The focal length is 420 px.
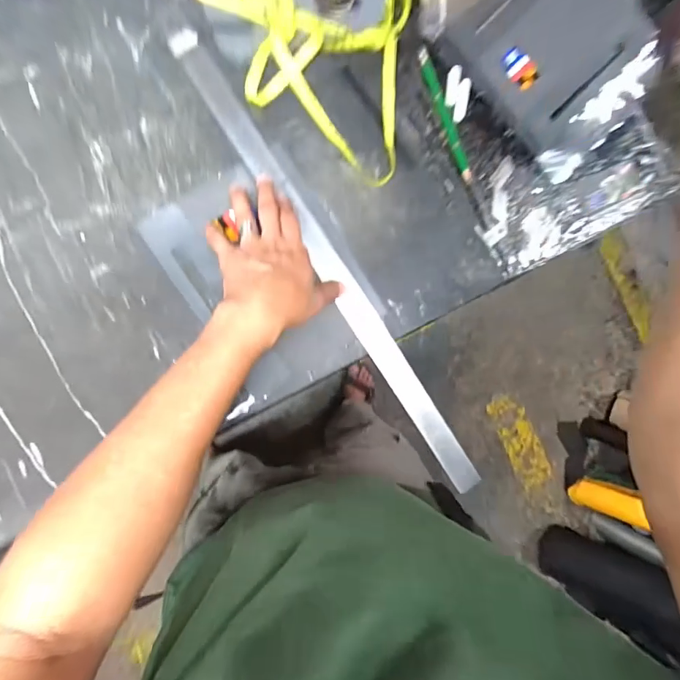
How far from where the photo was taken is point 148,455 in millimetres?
268

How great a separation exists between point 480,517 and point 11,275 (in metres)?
1.505

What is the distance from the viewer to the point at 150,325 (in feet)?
1.423

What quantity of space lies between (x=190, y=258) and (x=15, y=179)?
0.599ft

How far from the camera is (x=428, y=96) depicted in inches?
20.01

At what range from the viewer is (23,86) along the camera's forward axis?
1.375 ft

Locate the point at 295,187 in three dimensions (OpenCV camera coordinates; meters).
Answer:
(-0.050, -0.168, 0.465)

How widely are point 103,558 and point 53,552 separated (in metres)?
0.027

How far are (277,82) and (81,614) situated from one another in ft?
1.600

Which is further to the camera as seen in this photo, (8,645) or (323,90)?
(323,90)

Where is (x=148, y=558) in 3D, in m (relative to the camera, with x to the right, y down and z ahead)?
(-0.121, 0.138, 0.266)

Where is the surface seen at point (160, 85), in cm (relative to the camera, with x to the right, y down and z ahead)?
(-18.8, -26.7, 44.3)

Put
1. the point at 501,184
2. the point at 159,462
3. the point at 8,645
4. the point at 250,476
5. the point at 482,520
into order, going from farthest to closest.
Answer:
1. the point at 482,520
2. the point at 250,476
3. the point at 501,184
4. the point at 159,462
5. the point at 8,645

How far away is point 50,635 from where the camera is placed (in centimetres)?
21.4

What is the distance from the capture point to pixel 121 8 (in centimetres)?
43.9

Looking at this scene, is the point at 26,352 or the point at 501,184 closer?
the point at 26,352

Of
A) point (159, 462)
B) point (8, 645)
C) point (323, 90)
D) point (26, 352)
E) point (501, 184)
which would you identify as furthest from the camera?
point (501, 184)

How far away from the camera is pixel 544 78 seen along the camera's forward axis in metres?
0.518

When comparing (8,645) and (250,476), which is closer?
(8,645)

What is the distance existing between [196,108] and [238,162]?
0.229 ft

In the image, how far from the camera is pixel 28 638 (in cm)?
20.7

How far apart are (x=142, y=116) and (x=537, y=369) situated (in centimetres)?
141.0

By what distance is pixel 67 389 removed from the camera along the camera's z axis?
0.417 metres
